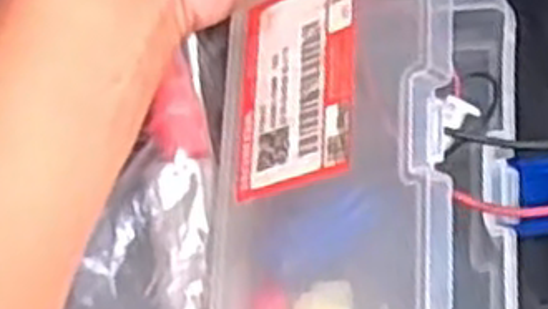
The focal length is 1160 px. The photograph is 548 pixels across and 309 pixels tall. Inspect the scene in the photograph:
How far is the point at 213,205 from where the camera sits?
38.3 cm

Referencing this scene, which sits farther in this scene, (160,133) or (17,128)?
(160,133)

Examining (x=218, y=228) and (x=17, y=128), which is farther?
(x=218, y=228)

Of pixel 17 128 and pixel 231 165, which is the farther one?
pixel 231 165

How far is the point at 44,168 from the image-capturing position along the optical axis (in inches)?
12.92

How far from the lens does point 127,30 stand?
362 millimetres

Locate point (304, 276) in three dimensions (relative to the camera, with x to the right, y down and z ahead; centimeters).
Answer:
(1.0, 4.1, 38.8)

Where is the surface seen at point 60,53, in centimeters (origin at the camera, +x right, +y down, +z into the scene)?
(-6.2, -2.9, 34.3)

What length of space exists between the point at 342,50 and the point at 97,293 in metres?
0.112

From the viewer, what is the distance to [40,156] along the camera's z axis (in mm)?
328

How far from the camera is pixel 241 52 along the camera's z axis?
391 millimetres

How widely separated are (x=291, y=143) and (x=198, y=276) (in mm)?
54

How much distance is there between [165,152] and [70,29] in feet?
0.195

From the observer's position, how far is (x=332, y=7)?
14.17 inches

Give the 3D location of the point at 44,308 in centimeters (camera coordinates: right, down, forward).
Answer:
(-6.4, 4.3, 32.8)

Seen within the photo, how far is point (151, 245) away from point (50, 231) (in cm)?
6.0

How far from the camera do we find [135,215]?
15.11 inches

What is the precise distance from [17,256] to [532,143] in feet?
0.570

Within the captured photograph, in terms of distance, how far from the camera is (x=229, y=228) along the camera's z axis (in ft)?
1.237

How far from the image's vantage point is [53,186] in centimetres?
33.2

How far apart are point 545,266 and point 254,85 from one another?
115 mm
